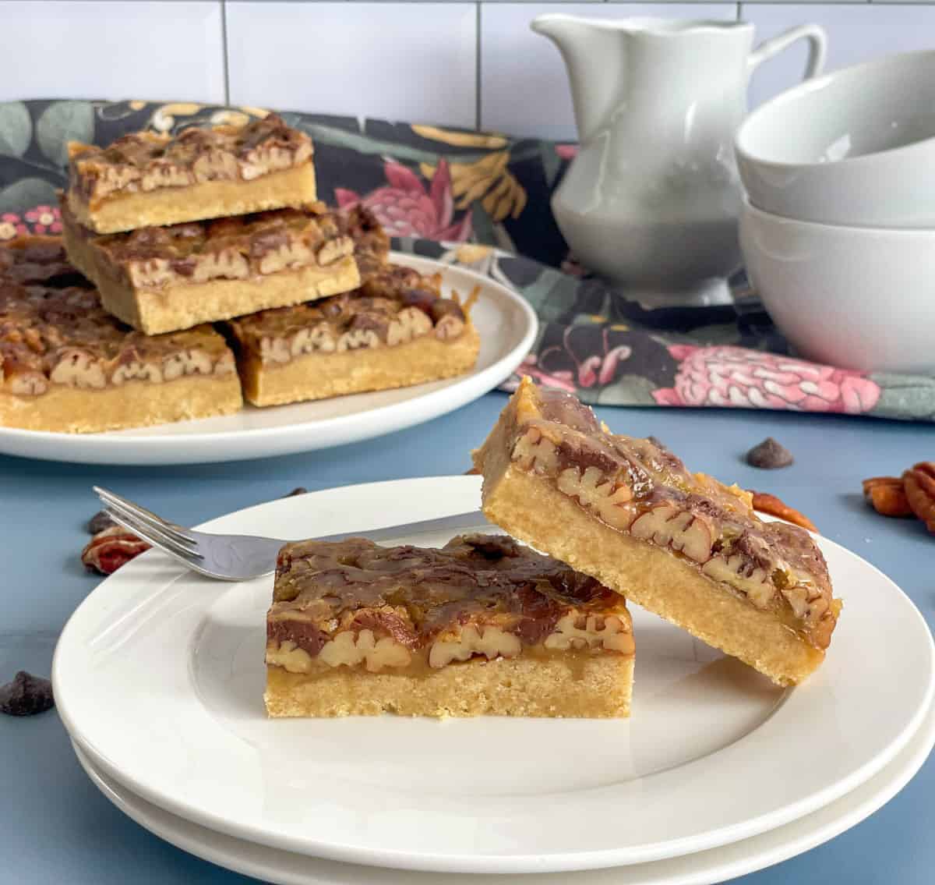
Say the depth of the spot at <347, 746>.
15.2 inches

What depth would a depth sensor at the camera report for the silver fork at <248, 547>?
17.6 inches

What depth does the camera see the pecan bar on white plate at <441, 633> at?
15.7 inches

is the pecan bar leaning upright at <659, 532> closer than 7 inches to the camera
No

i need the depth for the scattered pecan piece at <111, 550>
18.8 inches

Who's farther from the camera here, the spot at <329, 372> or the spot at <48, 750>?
The spot at <329, 372>

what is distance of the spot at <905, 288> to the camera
23.8 inches

